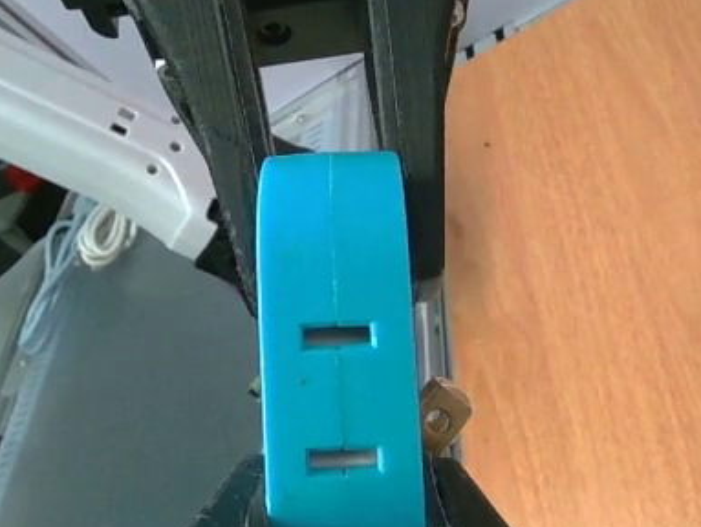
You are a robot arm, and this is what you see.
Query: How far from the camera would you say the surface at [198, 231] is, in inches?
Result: 15.1 inches
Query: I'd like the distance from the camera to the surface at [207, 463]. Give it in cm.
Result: 52.5 centimeters
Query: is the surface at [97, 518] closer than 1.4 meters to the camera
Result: yes
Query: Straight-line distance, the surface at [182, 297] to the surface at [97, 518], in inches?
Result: 8.0 inches
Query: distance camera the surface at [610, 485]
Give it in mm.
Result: 340 millimeters
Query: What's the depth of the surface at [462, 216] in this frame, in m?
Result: 0.501 meters
